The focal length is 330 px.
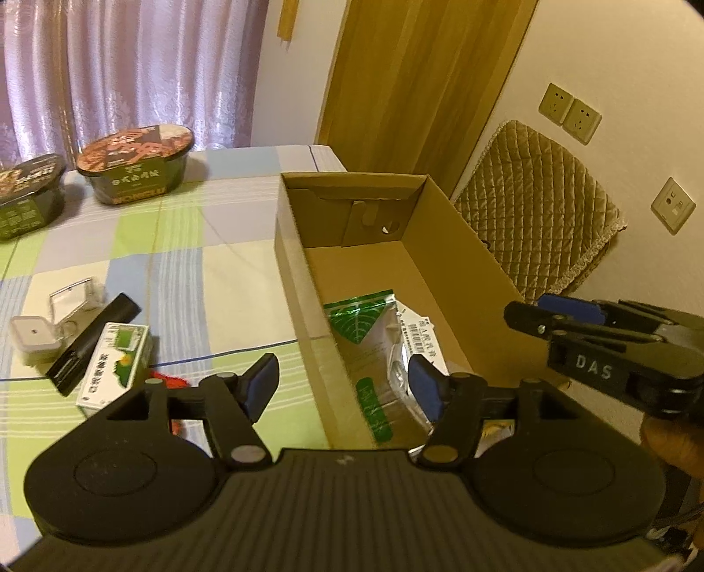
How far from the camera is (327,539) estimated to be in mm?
39

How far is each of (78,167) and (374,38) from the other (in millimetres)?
590

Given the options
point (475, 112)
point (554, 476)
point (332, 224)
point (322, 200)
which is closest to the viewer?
point (554, 476)

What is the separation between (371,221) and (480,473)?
435 mm

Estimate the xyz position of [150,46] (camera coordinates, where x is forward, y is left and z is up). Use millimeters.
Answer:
(878, 784, 934)

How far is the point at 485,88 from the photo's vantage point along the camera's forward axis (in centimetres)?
71.9

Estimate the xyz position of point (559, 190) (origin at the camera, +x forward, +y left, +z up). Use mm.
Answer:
(616, -484, 206)

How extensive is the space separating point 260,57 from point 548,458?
1.430 m

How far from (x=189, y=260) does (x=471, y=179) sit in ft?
2.446

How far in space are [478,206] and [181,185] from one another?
72.6 cm

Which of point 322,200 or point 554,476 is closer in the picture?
point 554,476

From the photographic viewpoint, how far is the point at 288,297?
39.3cm

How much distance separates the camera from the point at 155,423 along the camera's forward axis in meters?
0.064

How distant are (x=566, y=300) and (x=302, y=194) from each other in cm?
31.4

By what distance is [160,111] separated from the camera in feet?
3.691

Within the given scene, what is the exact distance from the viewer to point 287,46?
30.56 inches

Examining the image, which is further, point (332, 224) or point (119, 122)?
point (119, 122)

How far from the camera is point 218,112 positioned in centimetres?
124.8

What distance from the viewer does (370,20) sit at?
49.4 centimetres

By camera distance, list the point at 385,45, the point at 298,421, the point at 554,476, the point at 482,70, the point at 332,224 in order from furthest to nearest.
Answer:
the point at 482,70 → the point at 385,45 → the point at 332,224 → the point at 298,421 → the point at 554,476

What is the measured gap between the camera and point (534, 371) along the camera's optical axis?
0.297 m

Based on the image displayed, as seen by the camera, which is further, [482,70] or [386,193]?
[482,70]

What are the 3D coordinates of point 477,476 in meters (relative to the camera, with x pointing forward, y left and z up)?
(0.051, -0.025, -0.037)
